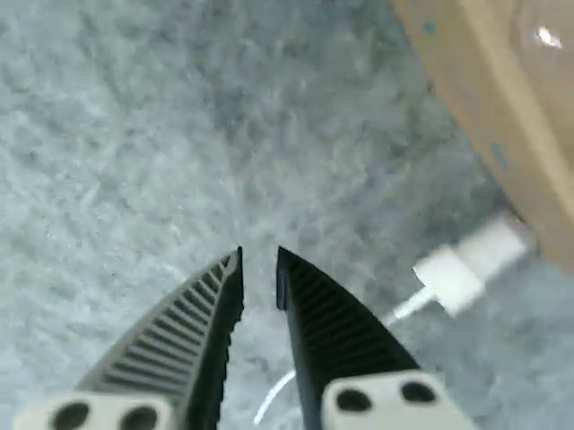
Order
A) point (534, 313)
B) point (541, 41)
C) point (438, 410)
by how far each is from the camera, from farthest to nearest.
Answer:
point (534, 313)
point (541, 41)
point (438, 410)

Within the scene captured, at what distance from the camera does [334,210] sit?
0.152m

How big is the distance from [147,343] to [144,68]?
0.086 m

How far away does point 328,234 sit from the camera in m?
0.157

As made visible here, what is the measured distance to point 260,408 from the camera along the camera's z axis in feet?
0.658

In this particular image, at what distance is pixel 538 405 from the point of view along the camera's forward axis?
0.204 m

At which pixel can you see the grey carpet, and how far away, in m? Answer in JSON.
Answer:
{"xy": [135, 107], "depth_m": 0.134}

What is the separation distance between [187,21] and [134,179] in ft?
0.186

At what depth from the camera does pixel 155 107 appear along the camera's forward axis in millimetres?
134

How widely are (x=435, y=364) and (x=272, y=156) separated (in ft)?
0.411

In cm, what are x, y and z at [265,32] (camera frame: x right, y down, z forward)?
(-0.7, -5.7, 12.5)

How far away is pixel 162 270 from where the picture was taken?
163 millimetres

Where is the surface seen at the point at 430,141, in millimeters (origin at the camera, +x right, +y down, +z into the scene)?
(50, -27, 141)

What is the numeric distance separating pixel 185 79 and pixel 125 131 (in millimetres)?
28

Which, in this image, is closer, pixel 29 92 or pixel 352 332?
pixel 352 332

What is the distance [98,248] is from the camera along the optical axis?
0.158 meters

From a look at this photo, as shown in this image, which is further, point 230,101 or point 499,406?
point 499,406

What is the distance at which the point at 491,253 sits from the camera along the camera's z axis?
15.6 centimetres
